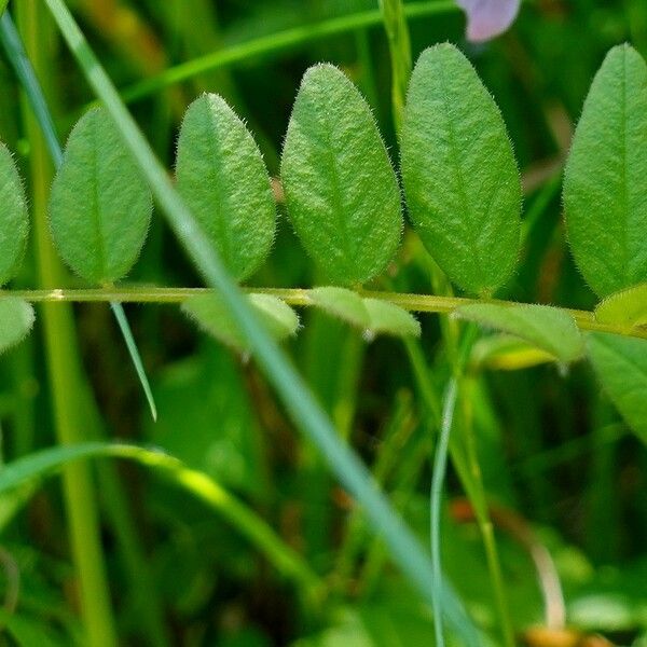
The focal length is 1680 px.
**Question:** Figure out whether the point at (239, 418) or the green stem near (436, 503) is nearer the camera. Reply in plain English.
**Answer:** When the green stem near (436, 503) and the point at (239, 418) are compared by distance to the camera, the closer is the green stem near (436, 503).

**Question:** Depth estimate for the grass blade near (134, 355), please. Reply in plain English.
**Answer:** The distance from the camera to the grass blade near (134, 355) is 140 mm.

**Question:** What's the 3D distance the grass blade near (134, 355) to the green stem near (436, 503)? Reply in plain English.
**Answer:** In the real scene, the grass blade near (134, 355) and the green stem near (436, 503) are separated by 28 mm, point to point.

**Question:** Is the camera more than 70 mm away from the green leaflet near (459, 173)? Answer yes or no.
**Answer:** Yes

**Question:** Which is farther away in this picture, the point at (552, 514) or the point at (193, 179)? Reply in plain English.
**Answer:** Of the two, the point at (552, 514) and the point at (193, 179), the farther is the point at (552, 514).

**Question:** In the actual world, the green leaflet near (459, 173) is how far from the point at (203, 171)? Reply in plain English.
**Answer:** The distance from the green leaflet near (459, 173) to the point at (203, 171) is 20 mm.

